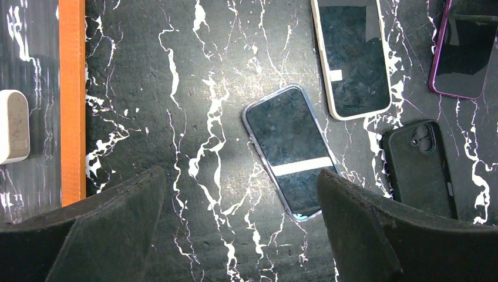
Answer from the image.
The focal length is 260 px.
What lateral offset do the fingertips have to make up to be aligned with the purple-rimmed phone?
=> 27.5 centimetres right
What lateral offset do the fingertips have to make up to be aligned with the case @ (412, 143)?
=> 21.4 centimetres right
Looking down the gripper's axis, how far ahead of the tips is the case @ (412, 143)?
=> 12.1 centimetres
Forward distance along the gripper's pointing direction, fingertips to the purple-rimmed phone?
=> 21.6 centimetres
